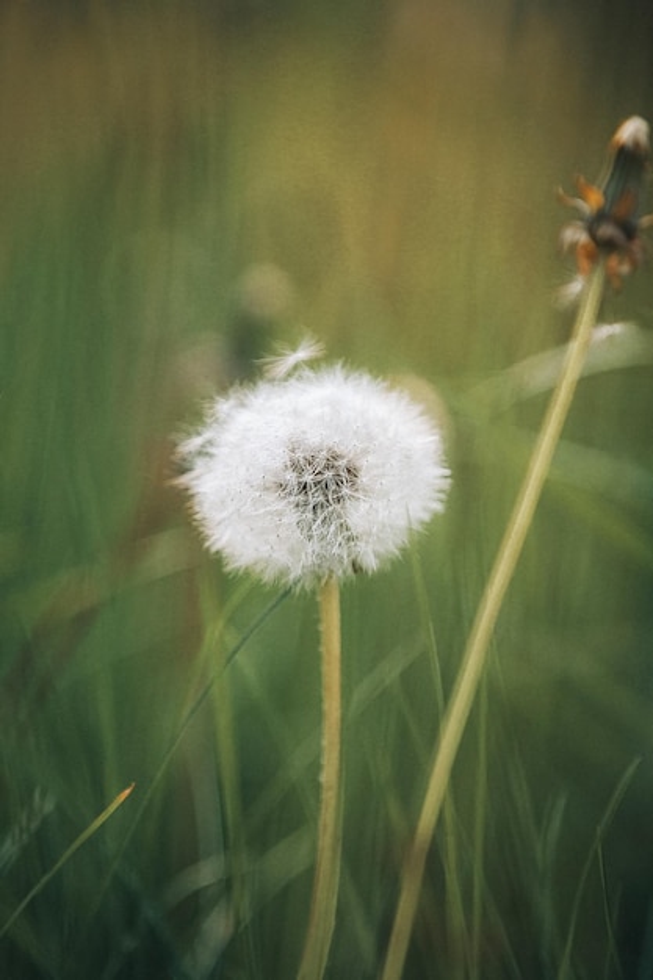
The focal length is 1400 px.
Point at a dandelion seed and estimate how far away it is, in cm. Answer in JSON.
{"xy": [315, 475], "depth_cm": 22.2}
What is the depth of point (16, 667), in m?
0.274
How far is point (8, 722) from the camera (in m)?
0.255
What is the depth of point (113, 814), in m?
0.254
